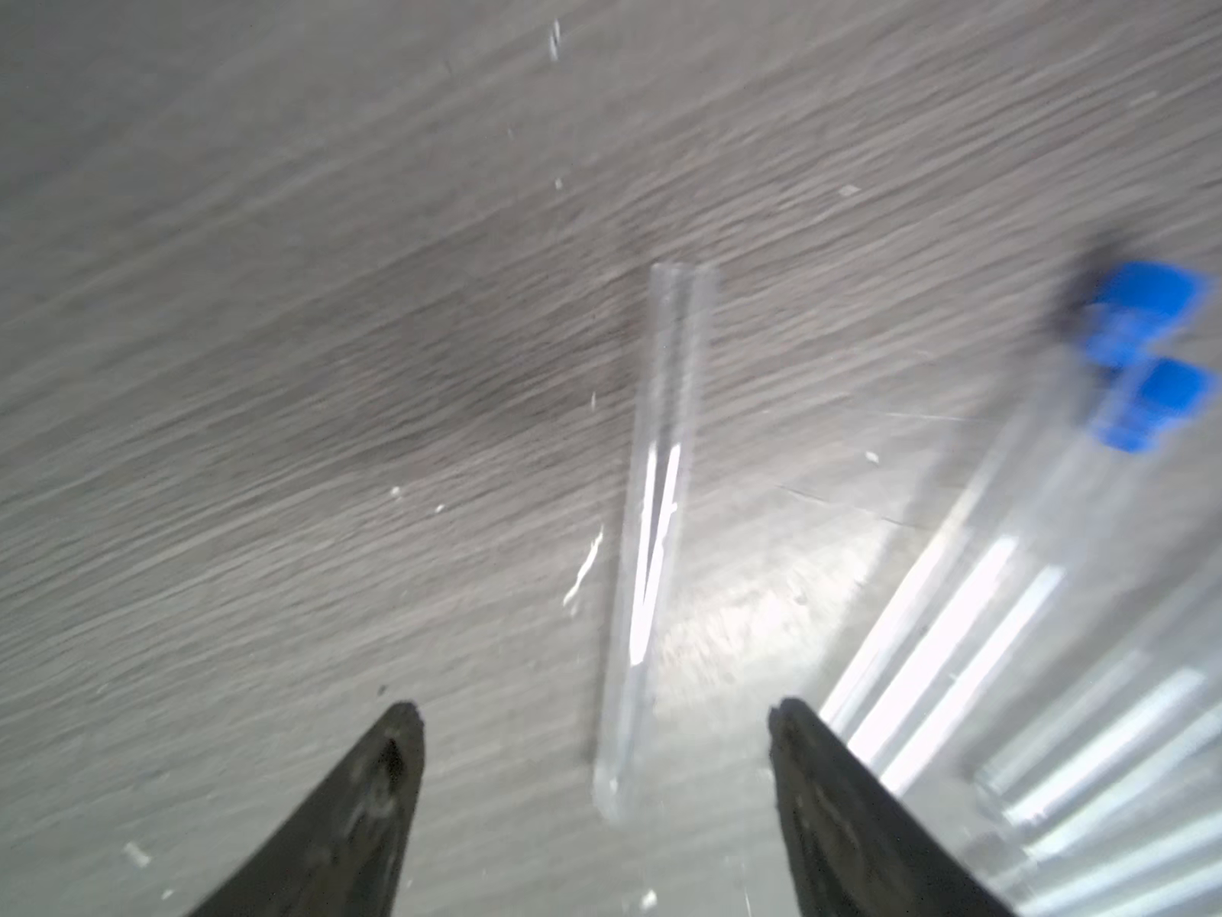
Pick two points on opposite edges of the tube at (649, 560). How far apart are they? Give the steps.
Real size ≈ 16.0 cm
Edge pixels: (619, 820), (685, 264)
Apparent size = √((685 - 619)² + (820 - 264)²) = 560 px
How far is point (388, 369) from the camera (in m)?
0.137
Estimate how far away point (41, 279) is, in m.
0.133
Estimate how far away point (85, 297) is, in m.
0.134
